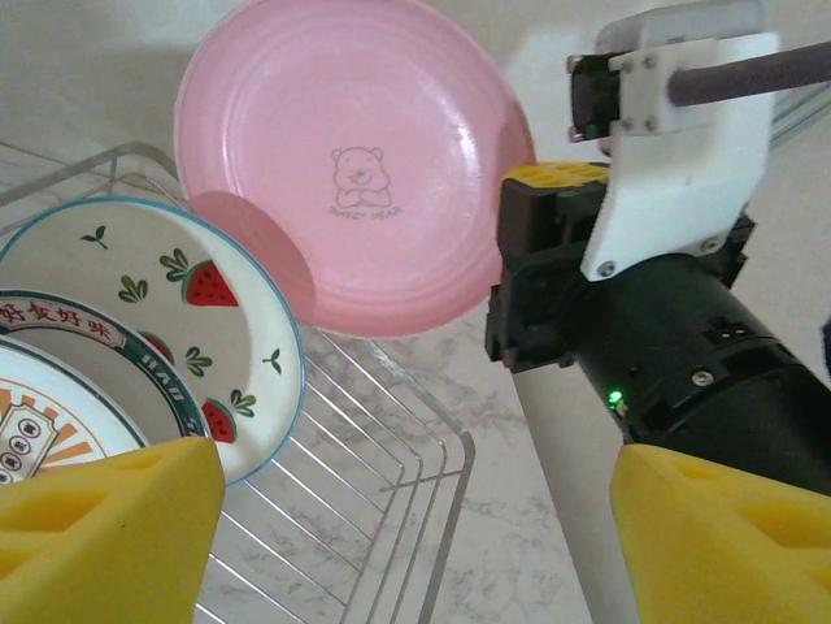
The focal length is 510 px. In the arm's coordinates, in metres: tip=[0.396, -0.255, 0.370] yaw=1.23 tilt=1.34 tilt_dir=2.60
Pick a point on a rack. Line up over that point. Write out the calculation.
Rack: at (339, 532)
Spot straight below the gripper: below the picture
Gap right in the picture ≈ 0.201 m
Gap up in the picture ≈ 0.124 m
Picture right, in the arm's axes = (cos(yaw), sin(yaw)) = (cos(1.23), sin(1.23)) = (0.334, 0.942)
Picture up, in the arm's axes = (-sin(yaw), cos(yaw)) = (-0.942, 0.334)
Move = gap right × picture right + gap up × picture up = 0.201 × (0.334, 0.942) + 0.124 × (-0.942, 0.334) = (-0.050, 0.231) m
Target = tip + move = (0.396, -0.255) + (-0.050, 0.231) = (0.346, -0.024) m
Length of the move = √((-0.050)² + 0.231²) = 0.236 m
Already lined up (within 0.02 m)? 0.236 ≥ 0.02, so no
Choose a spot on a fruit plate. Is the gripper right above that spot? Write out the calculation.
Fruit plate: at (146, 263)
Spot straight below the gripper: below the picture
Gap right in the picture ≈ -0.052 m
Gap up in the picture ≈ 0.183 m
Picture right, in the arm's axes = (cos(yaw), sin(yaw)) = (cos(1.23), sin(1.23)) = (0.334, 0.942)
Picture up, in the arm's axes = (-sin(yaw), cos(yaw)) = (-0.942, 0.334)
Move = gap right × picture right + gap up × picture up = -0.052 × (0.334, 0.942) + 0.183 × (-0.942, 0.334) = (-0.190, 0.012) m
Target = tip + move = (0.396, -0.255) + (-0.190, 0.012) = (0.206, -0.243) m
Length of the move = √((-0.190)² + 0.012²) = 0.190 m
Lined up (within 0.02 m)? 0.190 ≥ 0.02, so no
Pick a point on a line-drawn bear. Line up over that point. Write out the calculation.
Line-drawn bear: at (361, 181)
Spot straight below the gripper: below the picture
Gap right in the picture ≈ 0.025 m
Gap up in the picture ≈ 0.220 m
Picture right, in the arm's axes = (cos(yaw), sin(yaw)) = (cos(1.23), sin(1.23)) = (0.334, 0.942)
Picture up, in the arm's axes = (-sin(yaw), cos(yaw)) = (-0.942, 0.334)
Move = gap right × picture right + gap up × picture up = 0.025 × (0.334, 0.942) + 0.220 × (-0.942, 0.334) = (-0.199, 0.097) m
Target = tip + move = (0.396, -0.255) + (-0.199, 0.097) = (0.197, -0.158) m
Length of the move = √((-0.199)² + 0.097²) = 0.221 m
Already lined up (within 0.02 m)? 0.221 ≥ 0.02, so no
